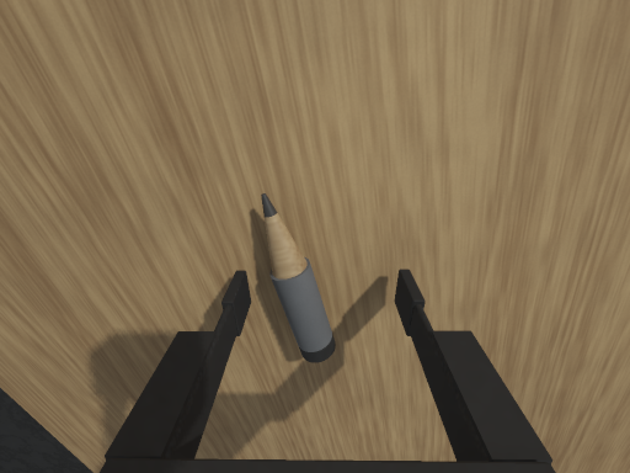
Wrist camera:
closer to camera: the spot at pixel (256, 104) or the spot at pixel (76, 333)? the spot at pixel (256, 104)
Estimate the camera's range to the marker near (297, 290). 11.8 centimetres
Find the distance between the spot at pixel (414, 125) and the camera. 10.5 centimetres
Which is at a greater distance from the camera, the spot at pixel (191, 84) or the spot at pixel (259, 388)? the spot at pixel (259, 388)
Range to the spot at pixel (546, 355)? 16.0 centimetres
